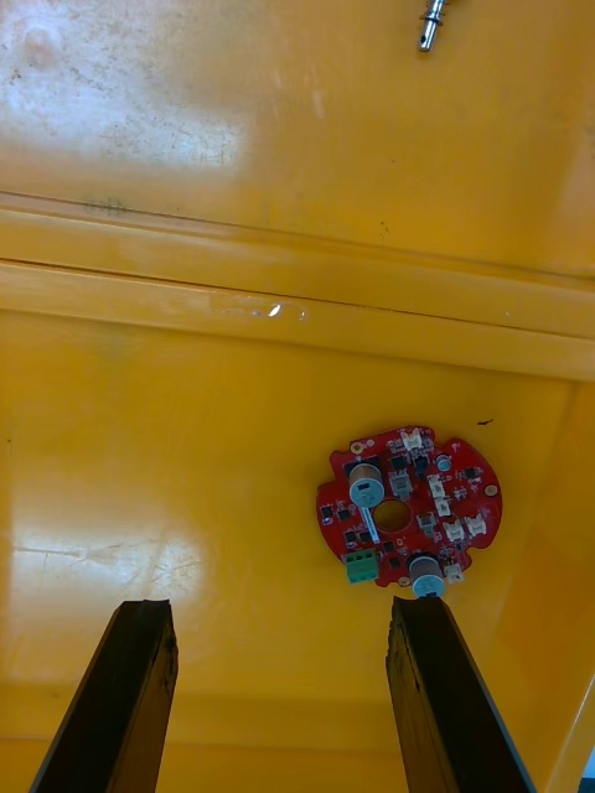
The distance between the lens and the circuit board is 23.7cm.
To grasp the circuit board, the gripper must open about 9.1cm.
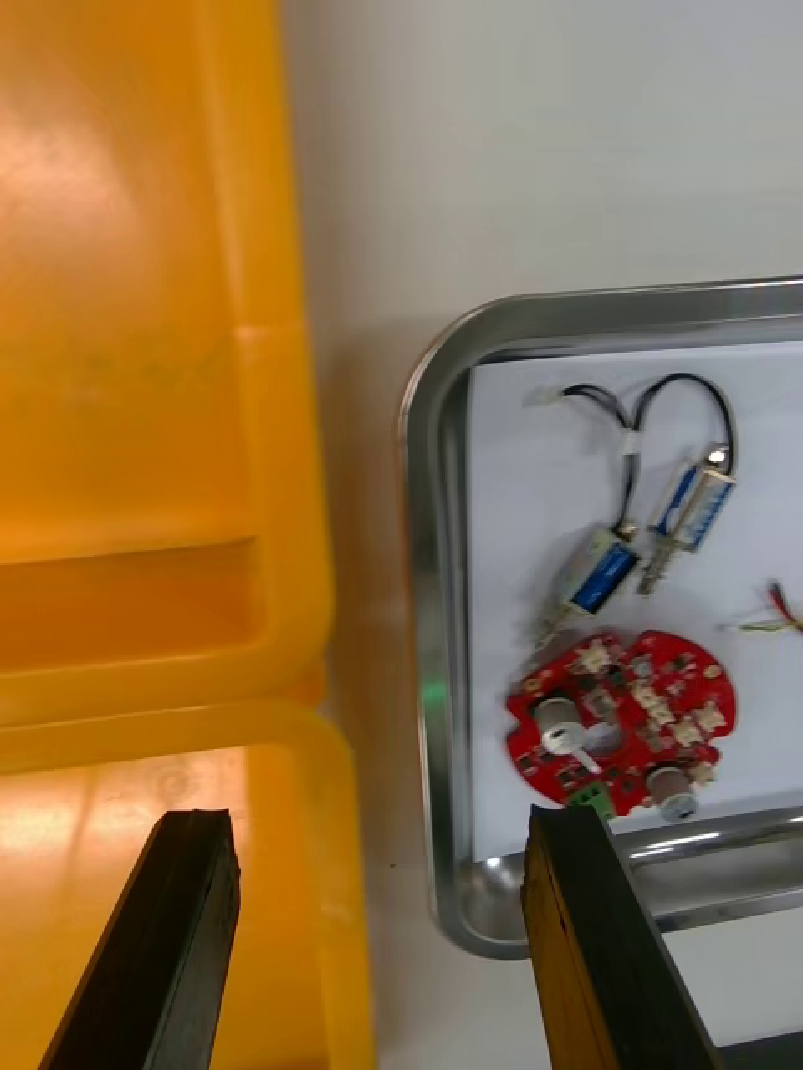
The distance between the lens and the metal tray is 28.7cm.
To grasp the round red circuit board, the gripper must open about 9.0cm.
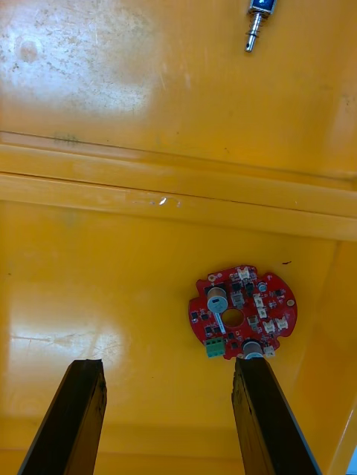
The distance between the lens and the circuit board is 25.6cm.
